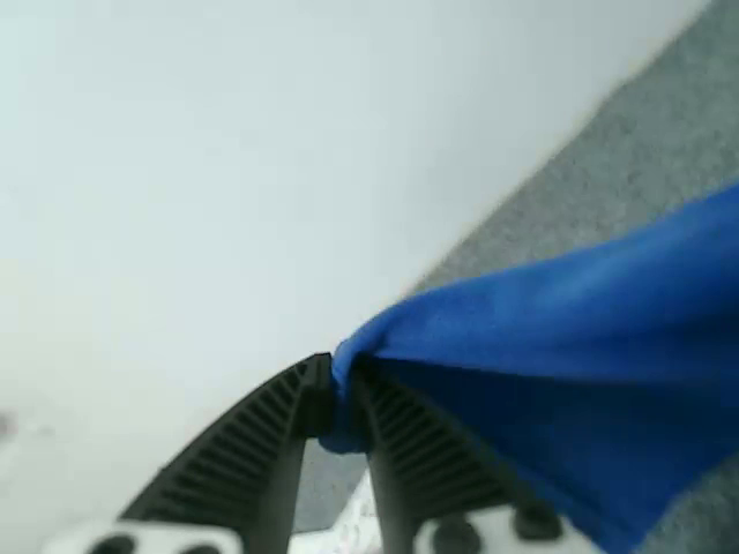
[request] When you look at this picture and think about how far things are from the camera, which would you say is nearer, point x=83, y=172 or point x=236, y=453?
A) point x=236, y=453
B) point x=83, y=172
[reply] A)
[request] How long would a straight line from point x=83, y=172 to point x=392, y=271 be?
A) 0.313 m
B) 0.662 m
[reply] A)
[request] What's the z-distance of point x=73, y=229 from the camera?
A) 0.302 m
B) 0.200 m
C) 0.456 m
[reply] C)
